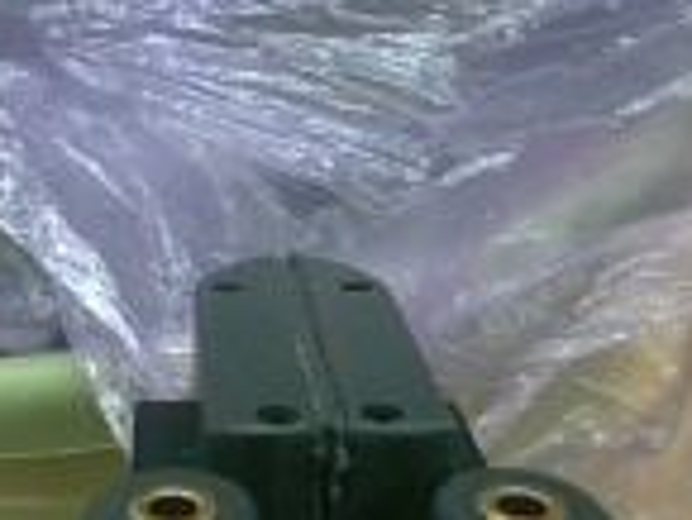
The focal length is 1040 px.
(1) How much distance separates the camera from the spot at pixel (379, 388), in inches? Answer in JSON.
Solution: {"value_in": 3.5}
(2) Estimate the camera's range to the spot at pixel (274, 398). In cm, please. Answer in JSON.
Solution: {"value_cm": 8.6}
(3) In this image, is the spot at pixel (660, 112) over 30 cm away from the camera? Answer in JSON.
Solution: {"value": false}
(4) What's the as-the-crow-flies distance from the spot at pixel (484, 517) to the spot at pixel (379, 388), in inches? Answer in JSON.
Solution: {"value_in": 0.6}
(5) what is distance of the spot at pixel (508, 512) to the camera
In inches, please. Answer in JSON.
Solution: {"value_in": 3.1}
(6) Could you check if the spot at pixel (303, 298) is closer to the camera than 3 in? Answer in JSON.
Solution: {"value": false}
